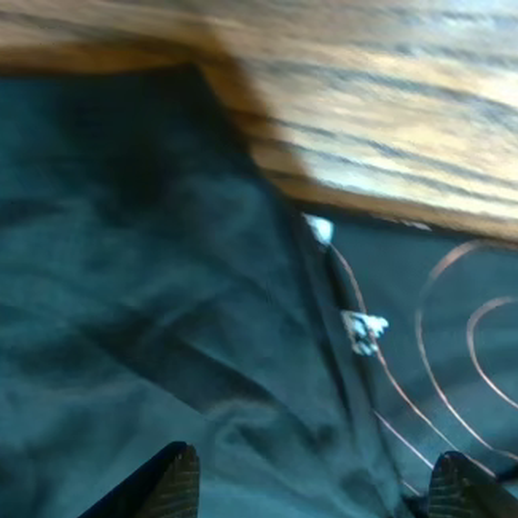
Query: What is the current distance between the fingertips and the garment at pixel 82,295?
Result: 7.2 centimeters
